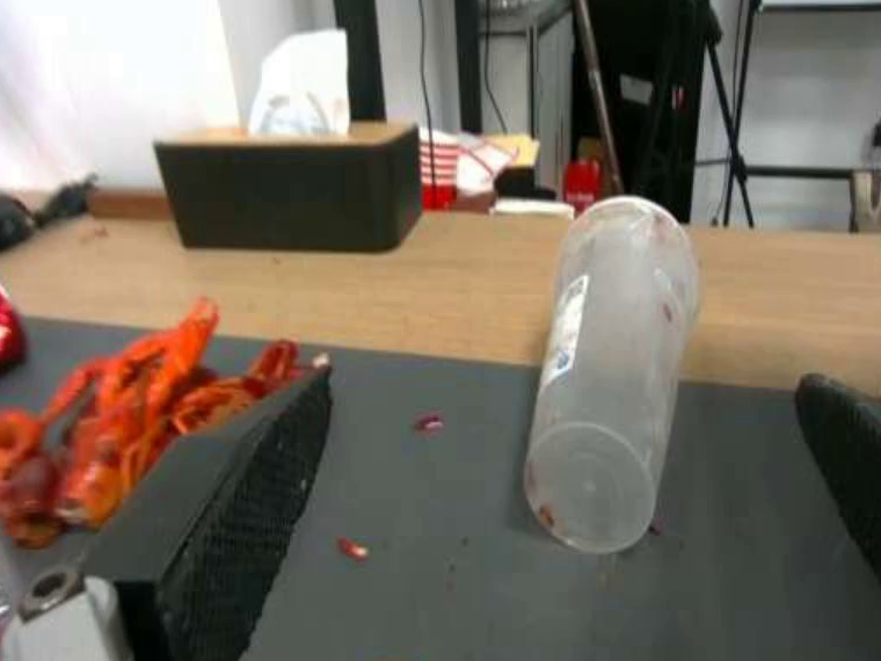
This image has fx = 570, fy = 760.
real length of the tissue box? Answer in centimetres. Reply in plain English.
End to end, the tissue box spans about 23.6cm.
